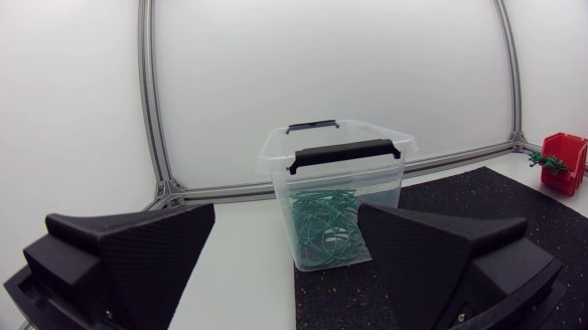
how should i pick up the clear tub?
lift it by its black handles
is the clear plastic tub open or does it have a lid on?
open, no lid on
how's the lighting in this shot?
it's bright and fairly even, with pale white walls all around.
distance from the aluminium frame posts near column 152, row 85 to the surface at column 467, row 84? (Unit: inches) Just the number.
39.8
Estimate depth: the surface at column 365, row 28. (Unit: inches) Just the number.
21.2
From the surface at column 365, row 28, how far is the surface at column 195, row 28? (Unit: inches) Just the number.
19.1
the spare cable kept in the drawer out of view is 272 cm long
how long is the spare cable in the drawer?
272 cm
